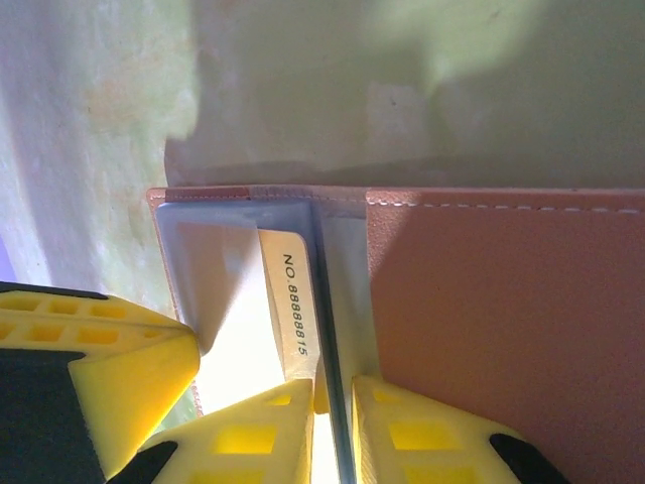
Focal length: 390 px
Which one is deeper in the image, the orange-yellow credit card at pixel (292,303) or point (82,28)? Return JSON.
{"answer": "point (82,28)"}
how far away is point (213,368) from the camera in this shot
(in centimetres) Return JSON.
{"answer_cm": 12.7}
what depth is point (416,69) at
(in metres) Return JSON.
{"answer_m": 0.068}
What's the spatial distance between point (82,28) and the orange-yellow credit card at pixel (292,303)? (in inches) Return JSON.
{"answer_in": 5.9}
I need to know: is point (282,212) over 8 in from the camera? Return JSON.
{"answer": false}
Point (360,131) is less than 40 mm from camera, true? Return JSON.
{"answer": false}
